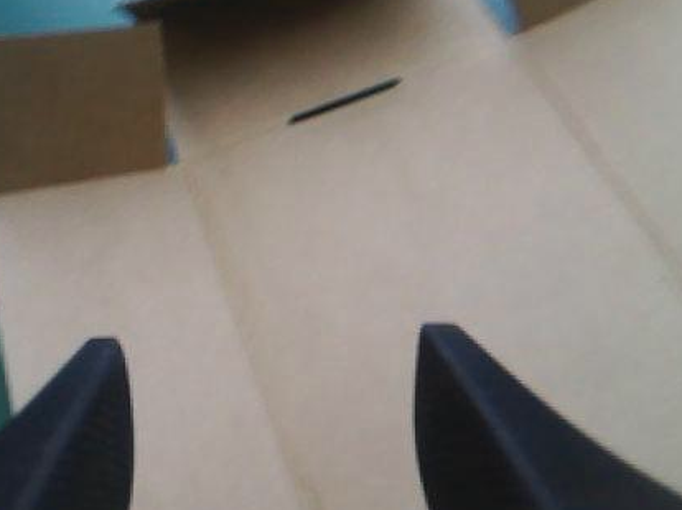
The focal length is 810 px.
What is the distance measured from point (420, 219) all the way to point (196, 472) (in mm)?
147

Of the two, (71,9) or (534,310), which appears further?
(71,9)

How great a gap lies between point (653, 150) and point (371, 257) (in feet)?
0.443

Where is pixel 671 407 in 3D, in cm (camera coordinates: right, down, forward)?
(12.4, 5.7, 33.3)

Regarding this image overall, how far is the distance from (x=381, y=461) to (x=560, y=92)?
0.194 meters

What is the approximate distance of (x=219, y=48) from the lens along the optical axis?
43.6 centimetres

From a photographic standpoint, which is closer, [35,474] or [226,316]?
[35,474]

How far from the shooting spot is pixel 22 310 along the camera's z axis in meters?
0.379

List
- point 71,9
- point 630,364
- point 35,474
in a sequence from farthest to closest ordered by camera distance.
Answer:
point 71,9 > point 630,364 > point 35,474

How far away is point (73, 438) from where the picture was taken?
8.9 centimetres

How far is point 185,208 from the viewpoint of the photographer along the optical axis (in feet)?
1.293

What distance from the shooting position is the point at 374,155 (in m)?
0.396

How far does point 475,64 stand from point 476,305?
130 millimetres

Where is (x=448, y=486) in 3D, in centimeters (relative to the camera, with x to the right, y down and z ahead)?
(1.3, 2.8, 10.7)

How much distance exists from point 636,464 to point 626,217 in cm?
10.3

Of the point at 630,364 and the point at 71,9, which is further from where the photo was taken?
the point at 71,9

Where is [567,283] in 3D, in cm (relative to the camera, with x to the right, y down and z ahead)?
(9.4, 1.1, 35.7)

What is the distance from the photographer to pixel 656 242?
14.22 inches

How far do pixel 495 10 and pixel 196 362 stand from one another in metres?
0.236

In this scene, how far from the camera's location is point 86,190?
40.4 centimetres

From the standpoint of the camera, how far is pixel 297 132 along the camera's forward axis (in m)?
0.406

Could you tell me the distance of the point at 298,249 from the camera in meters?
0.378

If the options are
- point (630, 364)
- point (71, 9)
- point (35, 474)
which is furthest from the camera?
point (71, 9)
